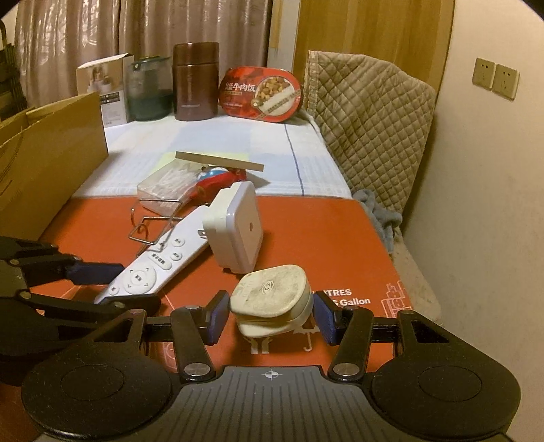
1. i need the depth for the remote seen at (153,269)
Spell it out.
twenty centimetres
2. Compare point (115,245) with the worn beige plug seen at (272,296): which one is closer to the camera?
the worn beige plug seen at (272,296)
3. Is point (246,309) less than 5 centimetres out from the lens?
no
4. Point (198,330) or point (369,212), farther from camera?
point (369,212)
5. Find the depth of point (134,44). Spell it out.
ninety-two centimetres
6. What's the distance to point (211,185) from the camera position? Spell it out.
twenty-seven centimetres
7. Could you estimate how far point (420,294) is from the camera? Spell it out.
sixty-two centimetres
